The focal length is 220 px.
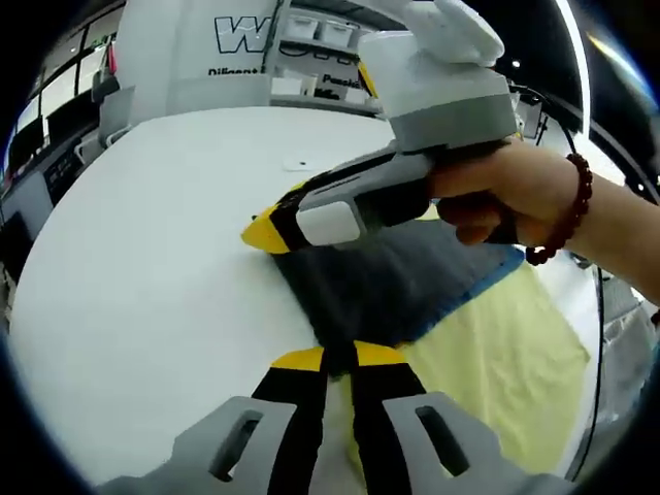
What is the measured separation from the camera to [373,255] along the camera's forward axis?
19.0 cm

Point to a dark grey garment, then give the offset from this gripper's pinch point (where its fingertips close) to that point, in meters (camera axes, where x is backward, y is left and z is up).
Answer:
[387, 284], offset (-0.044, -0.044, 0.021)

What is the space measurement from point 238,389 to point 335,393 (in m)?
0.055

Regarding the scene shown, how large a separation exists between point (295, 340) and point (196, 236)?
127 millimetres

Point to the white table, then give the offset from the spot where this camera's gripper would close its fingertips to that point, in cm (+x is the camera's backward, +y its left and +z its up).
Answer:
[155,259], offset (-1.4, 14.9, 4.0)

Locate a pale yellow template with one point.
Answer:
(510,361)

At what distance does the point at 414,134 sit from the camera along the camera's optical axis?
0.269ft

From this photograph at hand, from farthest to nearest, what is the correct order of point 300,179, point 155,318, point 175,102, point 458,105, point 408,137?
point 175,102
point 300,179
point 155,318
point 408,137
point 458,105

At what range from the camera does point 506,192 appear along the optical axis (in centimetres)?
7.7

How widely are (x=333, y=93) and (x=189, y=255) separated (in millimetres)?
2173

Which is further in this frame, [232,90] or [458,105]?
[232,90]

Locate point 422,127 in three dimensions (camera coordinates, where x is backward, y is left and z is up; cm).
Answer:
(-7.8, -3.7, 5.1)

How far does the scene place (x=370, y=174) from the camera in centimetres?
10.1

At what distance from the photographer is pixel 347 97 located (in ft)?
5.960

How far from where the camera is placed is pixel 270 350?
11.8 cm

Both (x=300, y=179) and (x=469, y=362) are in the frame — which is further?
(x=300, y=179)

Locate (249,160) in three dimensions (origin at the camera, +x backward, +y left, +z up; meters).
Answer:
(-0.295, 0.130, 0.132)

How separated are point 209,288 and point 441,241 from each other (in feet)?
0.770

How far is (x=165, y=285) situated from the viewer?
0.126 metres

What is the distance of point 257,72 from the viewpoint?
5.330 feet
